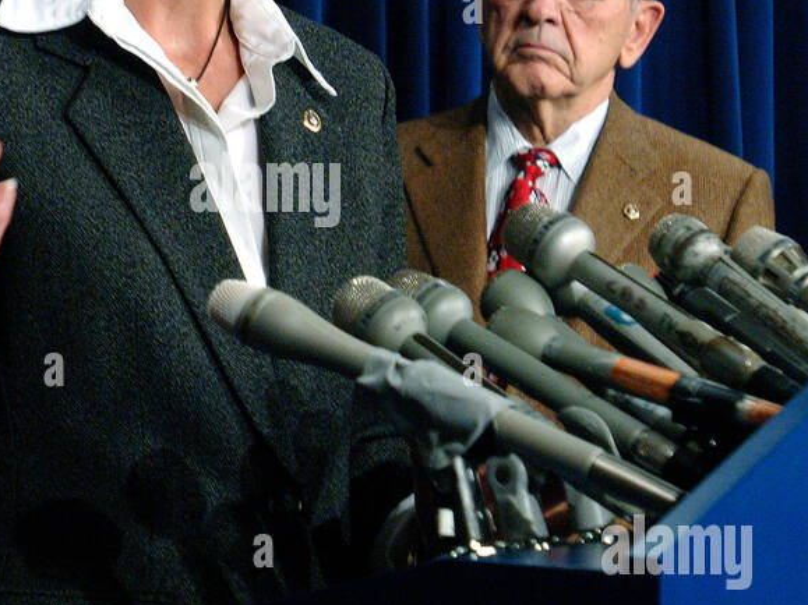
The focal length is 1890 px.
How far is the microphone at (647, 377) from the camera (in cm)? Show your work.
Edge pixels: (490, 323), (758, 425)
Physical span across the view ≈ 16.2 cm
Span in the image = √((758 - 490)² + (425 - 323)²) = 287 px
Depth = focal length × physical span / span in the image = 1890 × 16.2 / 287 = 106.7 cm
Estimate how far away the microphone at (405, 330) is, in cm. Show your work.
Edge pixels: (333, 299), (464, 364)
Physical span across the view ≈ 8.3 cm
Span in the image = √((464 - 333)² + (364 - 299)²) = 146 px
Depth = focal length × physical span / span in the image = 1890 × 8.3 / 146 = 107.4 cm
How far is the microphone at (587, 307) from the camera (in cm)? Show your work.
Edge pixels: (481, 306), (690, 366)
Physical span across the view ≈ 13.6 cm
Span in the image = √((690 - 481)² + (366 - 306)²) = 217 px
Depth = focal length × physical span / span in the image = 1890 × 13.6 / 217 = 118.5 cm
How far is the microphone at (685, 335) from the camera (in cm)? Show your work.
Edge pixels: (519, 207), (776, 402)
Physical span across the view ≈ 19.3 cm
Span in the image = √((776 - 519)² + (402 - 207)²) = 323 px
Depth = focal length × physical span / span in the image = 1890 × 19.3 / 323 = 112.9 cm
